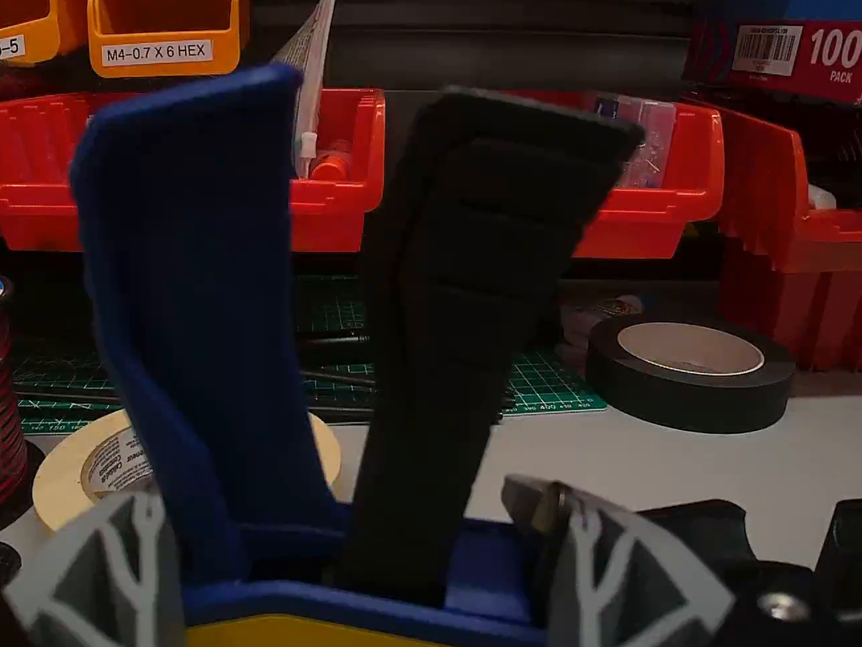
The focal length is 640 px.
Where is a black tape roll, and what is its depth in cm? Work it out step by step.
Location: (701, 374)
Opposite edges: (586, 362), (790, 385)
Size in pixels = √((790 − 586)² + (385 − 362)²) = 205 px
True size ≈ 10.3 cm
Depth = focal length × true size / size in pixels = 640 × 10.3 / 205 = 32.2 cm
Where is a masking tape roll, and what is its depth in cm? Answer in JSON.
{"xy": [99, 462], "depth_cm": 24.8}
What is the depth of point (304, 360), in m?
0.386
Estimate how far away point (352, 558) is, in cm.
10.3
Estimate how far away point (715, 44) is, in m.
0.375
